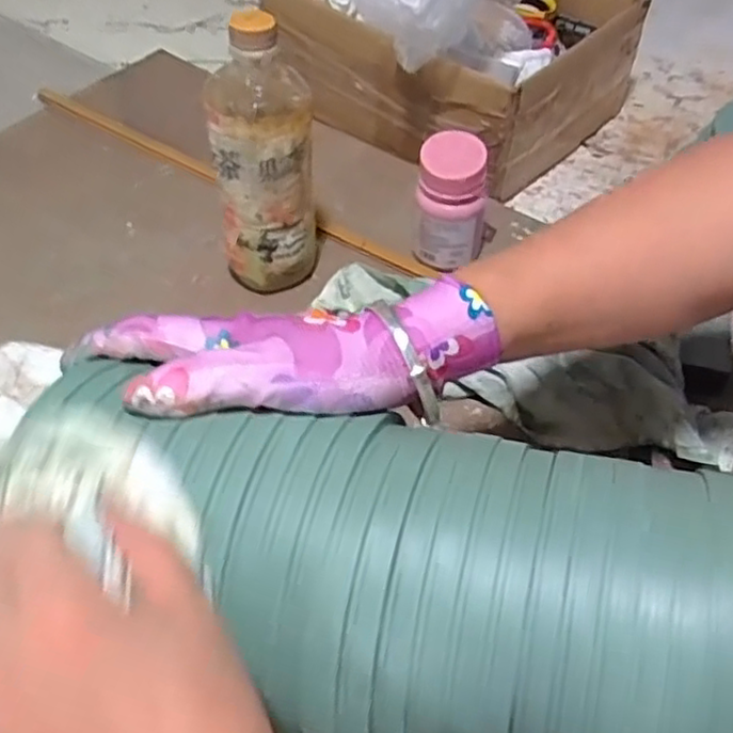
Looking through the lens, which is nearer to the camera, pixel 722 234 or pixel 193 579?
pixel 193 579

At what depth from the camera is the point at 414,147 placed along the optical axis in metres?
0.69

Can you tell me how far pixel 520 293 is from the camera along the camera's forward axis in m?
0.32

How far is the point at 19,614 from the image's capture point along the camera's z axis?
0.715 ft

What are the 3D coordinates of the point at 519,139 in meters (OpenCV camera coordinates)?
(0.132, -0.195, 0.612)

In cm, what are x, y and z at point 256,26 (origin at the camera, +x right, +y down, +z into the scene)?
(-6.7, -21.2, 45.4)

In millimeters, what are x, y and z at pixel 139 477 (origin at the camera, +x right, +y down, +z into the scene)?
(-83, 41, 274)

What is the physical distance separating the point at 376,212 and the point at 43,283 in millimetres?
283

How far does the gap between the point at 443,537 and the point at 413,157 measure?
486 mm

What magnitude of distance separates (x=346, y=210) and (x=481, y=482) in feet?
1.34

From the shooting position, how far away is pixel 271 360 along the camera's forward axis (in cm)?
29.4

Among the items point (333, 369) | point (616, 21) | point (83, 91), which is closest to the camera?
point (333, 369)

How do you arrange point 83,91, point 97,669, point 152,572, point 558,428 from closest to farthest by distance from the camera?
point 97,669, point 152,572, point 558,428, point 83,91

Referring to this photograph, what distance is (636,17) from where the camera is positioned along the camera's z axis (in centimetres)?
67.4

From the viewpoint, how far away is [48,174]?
674 millimetres

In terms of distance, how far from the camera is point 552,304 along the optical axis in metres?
0.32

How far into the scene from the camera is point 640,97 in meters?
0.80

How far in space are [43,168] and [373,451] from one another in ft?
1.73

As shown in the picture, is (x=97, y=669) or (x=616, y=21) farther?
(x=616, y=21)

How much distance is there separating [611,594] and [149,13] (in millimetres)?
925

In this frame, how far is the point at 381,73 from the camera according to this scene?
67.3 cm

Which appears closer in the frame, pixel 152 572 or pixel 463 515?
pixel 152 572

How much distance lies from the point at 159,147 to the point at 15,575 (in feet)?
1.87
